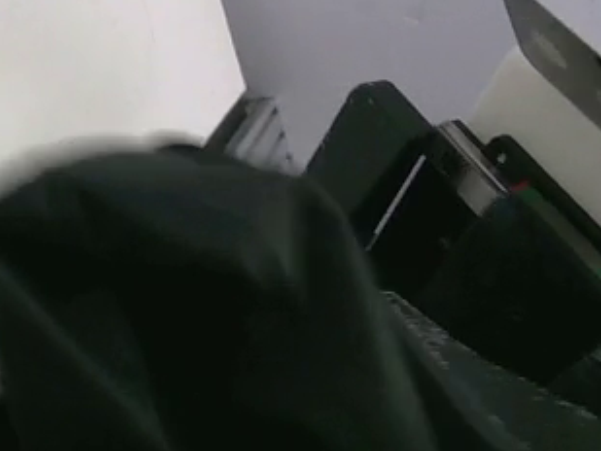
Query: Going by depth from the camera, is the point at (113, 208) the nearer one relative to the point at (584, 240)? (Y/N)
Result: Y
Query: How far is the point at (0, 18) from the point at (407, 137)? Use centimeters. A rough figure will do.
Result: 34 centimeters
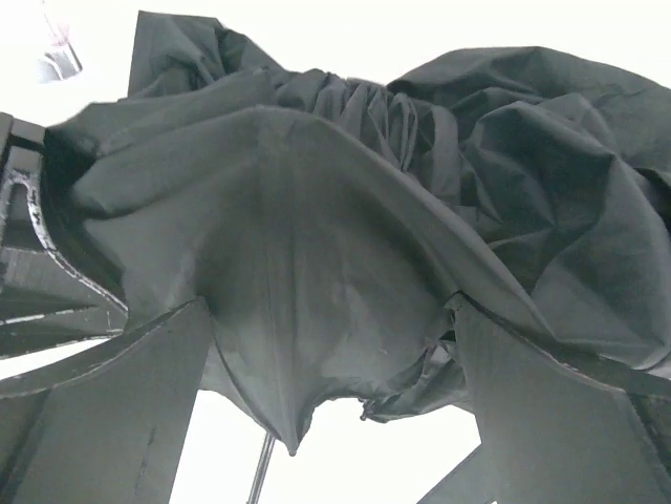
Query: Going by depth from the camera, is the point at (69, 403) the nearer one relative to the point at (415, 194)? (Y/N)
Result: Y
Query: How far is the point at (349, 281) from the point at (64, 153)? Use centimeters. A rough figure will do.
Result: 13 centimeters
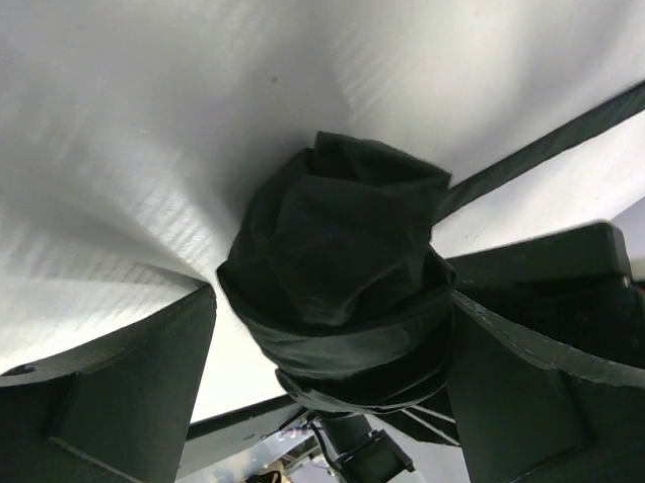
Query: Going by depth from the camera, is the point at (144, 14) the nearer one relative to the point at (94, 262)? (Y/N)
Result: Y
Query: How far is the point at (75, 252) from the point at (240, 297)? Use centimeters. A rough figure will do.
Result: 4 centimeters
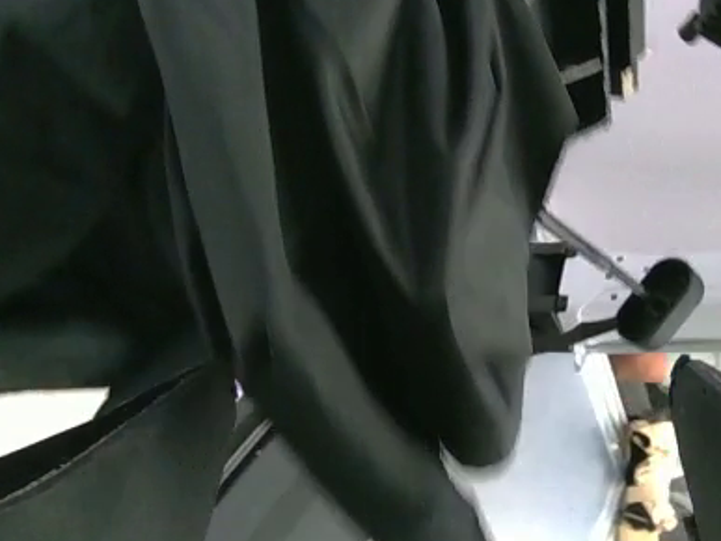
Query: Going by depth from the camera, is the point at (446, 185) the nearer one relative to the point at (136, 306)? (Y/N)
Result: Y
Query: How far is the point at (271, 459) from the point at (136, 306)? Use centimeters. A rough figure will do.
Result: 36 centimeters
